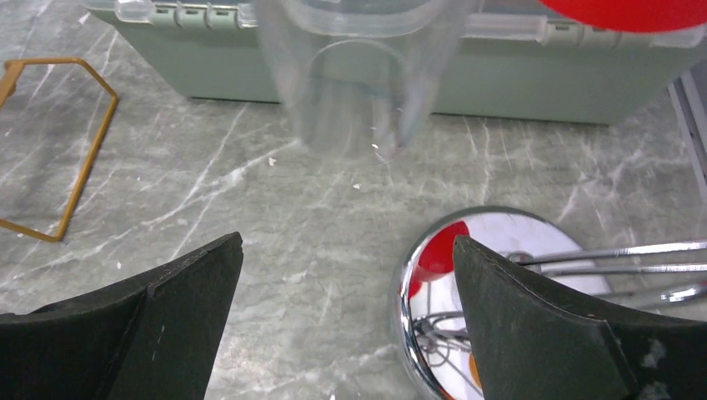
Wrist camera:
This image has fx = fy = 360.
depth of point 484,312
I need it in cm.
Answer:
I'd estimate 11.2 cm.
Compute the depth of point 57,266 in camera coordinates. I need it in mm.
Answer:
About 275 mm.
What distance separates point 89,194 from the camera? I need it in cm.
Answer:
Maybe 30.1 cm.
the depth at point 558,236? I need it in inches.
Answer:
Point 558,236 sits about 10.2 in away.
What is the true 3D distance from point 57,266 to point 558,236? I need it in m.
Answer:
They're about 0.376 m apart.
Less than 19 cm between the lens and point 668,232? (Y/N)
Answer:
N.
